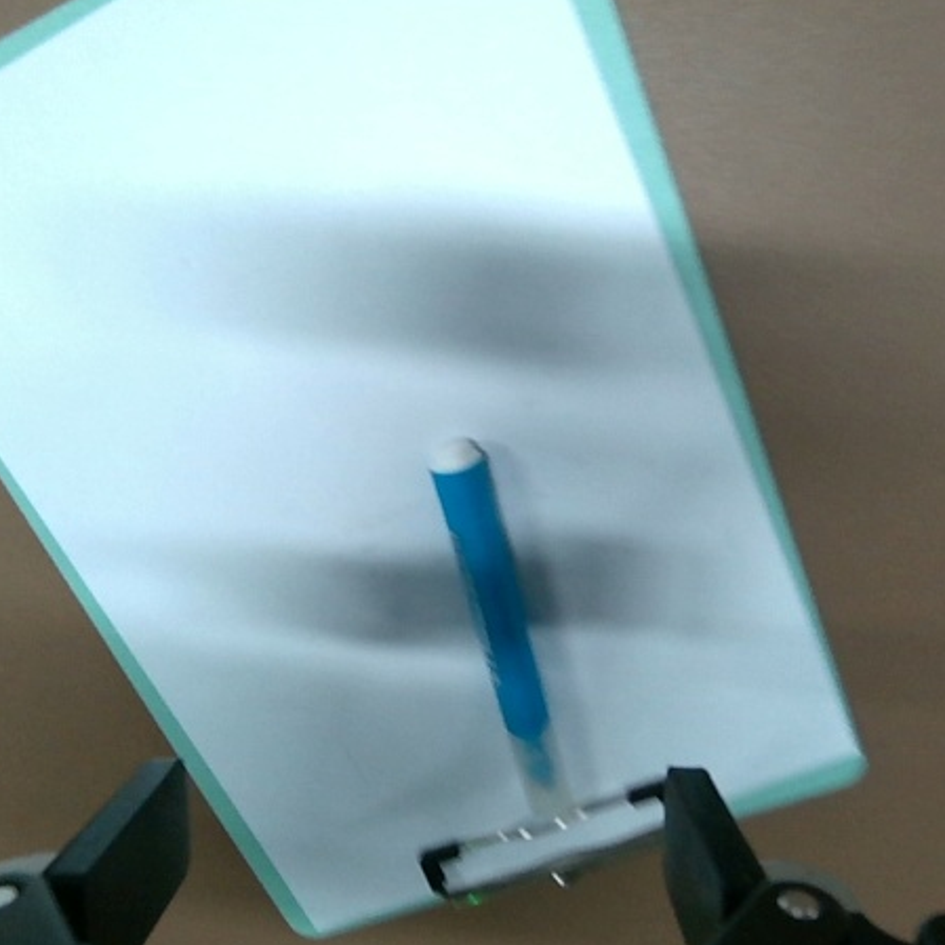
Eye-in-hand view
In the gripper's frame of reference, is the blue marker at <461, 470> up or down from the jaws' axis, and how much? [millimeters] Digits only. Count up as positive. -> 57
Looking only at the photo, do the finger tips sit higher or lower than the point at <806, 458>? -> lower
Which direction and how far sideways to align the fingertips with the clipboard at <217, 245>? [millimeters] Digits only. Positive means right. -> -65
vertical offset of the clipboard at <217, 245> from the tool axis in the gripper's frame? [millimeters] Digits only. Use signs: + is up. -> 121
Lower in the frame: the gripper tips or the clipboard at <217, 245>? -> the gripper tips
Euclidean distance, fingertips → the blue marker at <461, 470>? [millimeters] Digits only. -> 97
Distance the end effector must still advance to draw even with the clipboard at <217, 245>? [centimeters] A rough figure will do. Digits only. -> 8
